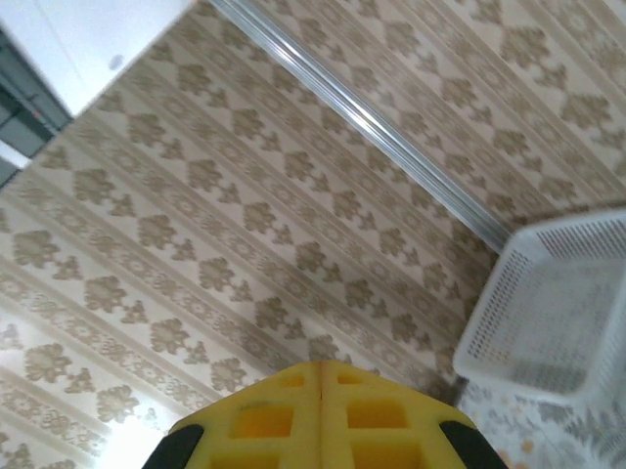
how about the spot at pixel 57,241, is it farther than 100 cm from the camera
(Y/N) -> N
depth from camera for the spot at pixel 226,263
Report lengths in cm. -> The camera is 74.9 cm from the spot at pixel 226,263.
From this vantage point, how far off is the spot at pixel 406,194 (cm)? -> About 88.6 cm.
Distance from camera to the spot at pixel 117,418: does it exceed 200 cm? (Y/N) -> N
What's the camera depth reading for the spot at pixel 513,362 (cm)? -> The spot at pixel 513,362 sits about 73.7 cm away.
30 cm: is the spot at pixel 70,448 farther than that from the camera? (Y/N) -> Y
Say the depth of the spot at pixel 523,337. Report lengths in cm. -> Its depth is about 75.4 cm.
